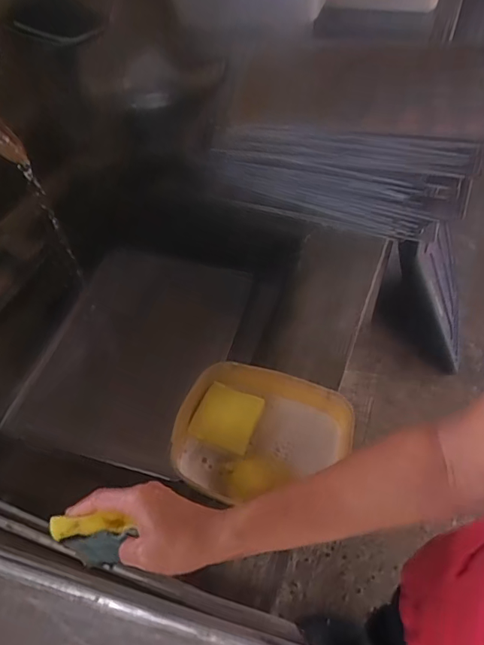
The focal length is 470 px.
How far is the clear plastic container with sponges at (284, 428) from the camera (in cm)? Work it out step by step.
Edges: (171, 431), (354, 430)
True span ≈ 22.6 cm
Apparent span = √((354 - 171)² + (431 - 430)²) = 183 px
Depth = focal length · true span / apparent span = 470 · 22.6 / 183 = 58.0 cm
